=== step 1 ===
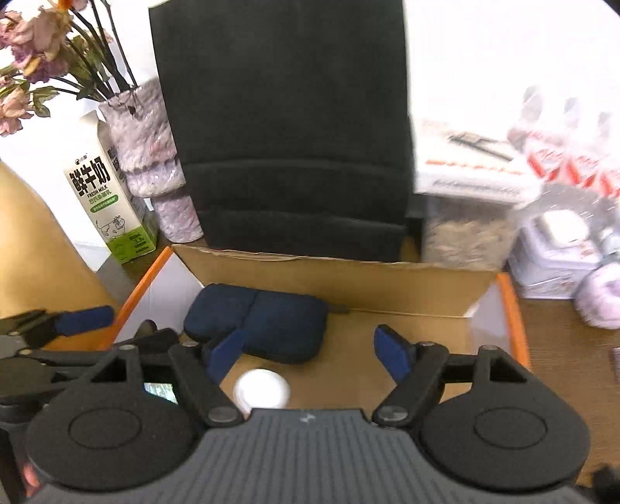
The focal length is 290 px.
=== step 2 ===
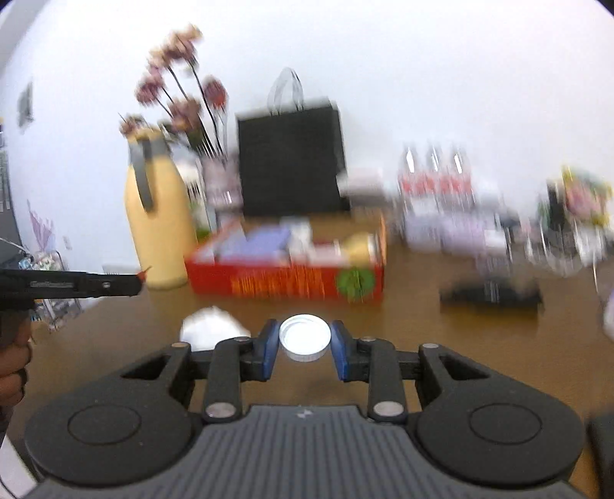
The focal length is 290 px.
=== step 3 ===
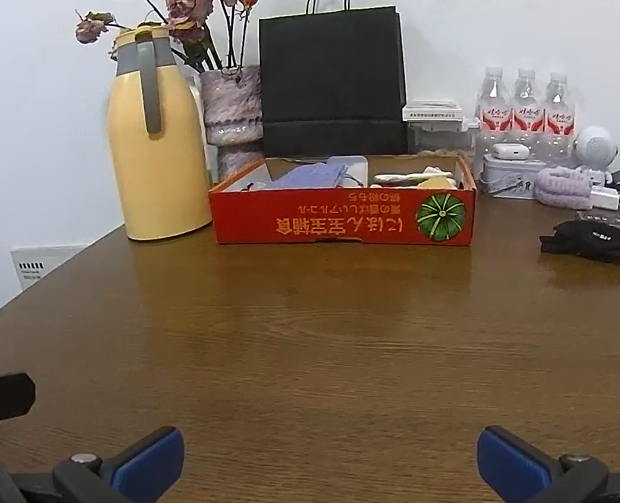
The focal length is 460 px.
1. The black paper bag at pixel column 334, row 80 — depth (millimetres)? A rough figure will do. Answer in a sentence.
The distance from the camera to the black paper bag at pixel column 334, row 80 is 757 mm.
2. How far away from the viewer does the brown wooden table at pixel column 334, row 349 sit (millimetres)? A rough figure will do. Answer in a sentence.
The distance from the camera to the brown wooden table at pixel column 334, row 349 is 352 mm.
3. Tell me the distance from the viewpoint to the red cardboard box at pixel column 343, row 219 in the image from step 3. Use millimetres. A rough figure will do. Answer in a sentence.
The camera's distance to the red cardboard box at pixel column 343, row 219 in the image from step 3 comes out to 544 mm.
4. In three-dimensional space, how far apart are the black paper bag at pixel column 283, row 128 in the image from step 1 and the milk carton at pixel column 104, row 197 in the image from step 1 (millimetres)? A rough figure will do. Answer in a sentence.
Between the black paper bag at pixel column 283, row 128 in the image from step 1 and the milk carton at pixel column 104, row 197 in the image from step 1, the distance is 271 mm.
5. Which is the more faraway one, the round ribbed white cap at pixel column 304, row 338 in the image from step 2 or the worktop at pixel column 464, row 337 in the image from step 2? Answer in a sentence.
Of the round ribbed white cap at pixel column 304, row 338 in the image from step 2 and the worktop at pixel column 464, row 337 in the image from step 2, the more distant from the viewpoint is the worktop.
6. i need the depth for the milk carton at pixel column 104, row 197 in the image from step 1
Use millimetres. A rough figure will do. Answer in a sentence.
The camera depth at the milk carton at pixel column 104, row 197 in the image from step 1 is 319 mm.
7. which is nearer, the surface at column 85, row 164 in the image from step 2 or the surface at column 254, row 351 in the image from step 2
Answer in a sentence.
Of the surface at column 85, row 164 in the image from step 2 and the surface at column 254, row 351 in the image from step 2, the one in front from the camera's view is the surface at column 254, row 351 in the image from step 2.
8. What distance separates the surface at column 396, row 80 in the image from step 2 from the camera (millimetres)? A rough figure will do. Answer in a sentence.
The camera depth at the surface at column 396, row 80 in the image from step 2 is 579 mm.
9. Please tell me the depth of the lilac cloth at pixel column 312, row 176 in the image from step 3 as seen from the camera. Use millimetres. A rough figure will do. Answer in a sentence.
From where the picture was taken, the lilac cloth at pixel column 312, row 176 in the image from step 3 is about 647 mm away.
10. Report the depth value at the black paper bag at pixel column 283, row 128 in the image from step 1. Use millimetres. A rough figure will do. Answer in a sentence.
Seen from the camera, the black paper bag at pixel column 283, row 128 in the image from step 1 lies at a depth of 242 mm.
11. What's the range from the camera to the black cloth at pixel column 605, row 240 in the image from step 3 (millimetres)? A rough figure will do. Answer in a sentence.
The camera is separated from the black cloth at pixel column 605, row 240 in the image from step 3 by 458 mm.
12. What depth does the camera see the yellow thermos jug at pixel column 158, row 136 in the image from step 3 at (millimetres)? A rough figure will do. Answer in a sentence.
The camera sees the yellow thermos jug at pixel column 158, row 136 in the image from step 3 at a depth of 595 mm.
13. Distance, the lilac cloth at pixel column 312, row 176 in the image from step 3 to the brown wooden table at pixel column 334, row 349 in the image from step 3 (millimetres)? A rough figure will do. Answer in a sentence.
The distance separating the lilac cloth at pixel column 312, row 176 in the image from step 3 and the brown wooden table at pixel column 334, row 349 in the image from step 3 is roughly 346 mm.
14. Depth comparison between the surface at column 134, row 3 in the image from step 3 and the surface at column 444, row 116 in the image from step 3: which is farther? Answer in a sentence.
Of the surface at column 134, row 3 in the image from step 3 and the surface at column 444, row 116 in the image from step 3, the camera is farther from the surface at column 134, row 3 in the image from step 3.
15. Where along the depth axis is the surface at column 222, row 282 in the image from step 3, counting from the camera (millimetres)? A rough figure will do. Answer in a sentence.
Measured from the camera, the surface at column 222, row 282 in the image from step 3 is 490 mm away.
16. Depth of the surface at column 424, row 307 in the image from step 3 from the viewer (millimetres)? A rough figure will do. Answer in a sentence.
Looking through the camera, the surface at column 424, row 307 in the image from step 3 is about 402 mm away.
